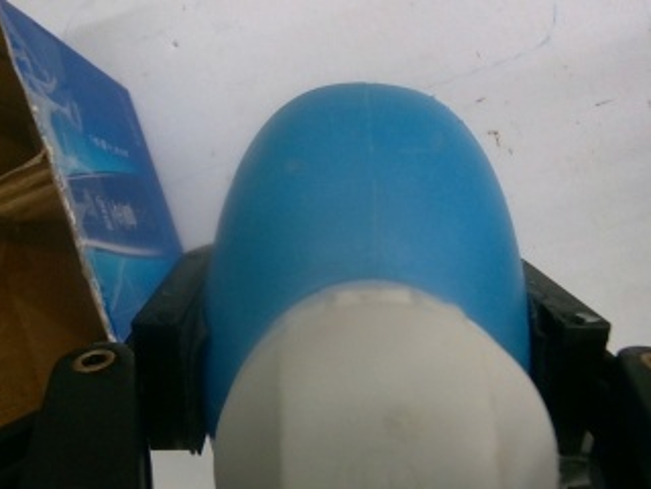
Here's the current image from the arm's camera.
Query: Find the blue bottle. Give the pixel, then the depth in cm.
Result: (367, 223), 7.3 cm
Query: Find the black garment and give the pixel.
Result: No black garment in view.
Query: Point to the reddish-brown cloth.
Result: Not visible.
